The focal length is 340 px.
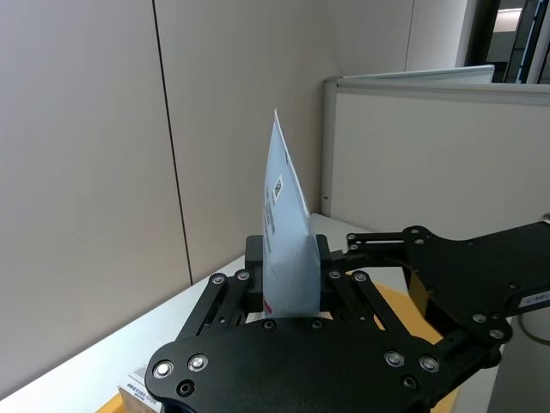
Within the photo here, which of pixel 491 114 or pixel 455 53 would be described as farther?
pixel 455 53

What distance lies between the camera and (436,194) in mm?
784

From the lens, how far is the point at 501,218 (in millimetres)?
709

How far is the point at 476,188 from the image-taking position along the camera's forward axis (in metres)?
0.720

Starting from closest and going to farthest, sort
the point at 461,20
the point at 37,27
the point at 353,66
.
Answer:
the point at 37,27
the point at 353,66
the point at 461,20

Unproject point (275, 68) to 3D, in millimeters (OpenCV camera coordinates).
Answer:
(3, -293, 709)

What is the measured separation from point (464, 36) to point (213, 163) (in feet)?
5.382

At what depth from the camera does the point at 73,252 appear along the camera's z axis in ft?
1.595

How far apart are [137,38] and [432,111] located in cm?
59.7

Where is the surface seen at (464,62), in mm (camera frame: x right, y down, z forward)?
(1020, -778, 1793)

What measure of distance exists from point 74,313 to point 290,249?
515 mm

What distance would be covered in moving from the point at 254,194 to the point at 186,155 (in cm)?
23.3

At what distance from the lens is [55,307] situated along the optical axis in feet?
1.608

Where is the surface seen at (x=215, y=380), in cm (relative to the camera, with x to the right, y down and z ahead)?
(-1.8, 5.4, 10.5)

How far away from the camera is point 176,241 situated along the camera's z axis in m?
0.648

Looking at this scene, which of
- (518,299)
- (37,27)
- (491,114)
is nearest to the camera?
(518,299)

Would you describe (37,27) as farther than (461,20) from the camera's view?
No

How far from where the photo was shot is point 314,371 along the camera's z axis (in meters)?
0.107

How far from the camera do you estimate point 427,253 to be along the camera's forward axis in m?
0.199

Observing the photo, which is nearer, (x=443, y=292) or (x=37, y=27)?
(x=443, y=292)

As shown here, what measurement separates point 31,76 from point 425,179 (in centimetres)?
75.6

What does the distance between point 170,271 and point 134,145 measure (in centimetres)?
26.4

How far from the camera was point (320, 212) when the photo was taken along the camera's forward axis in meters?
1.048
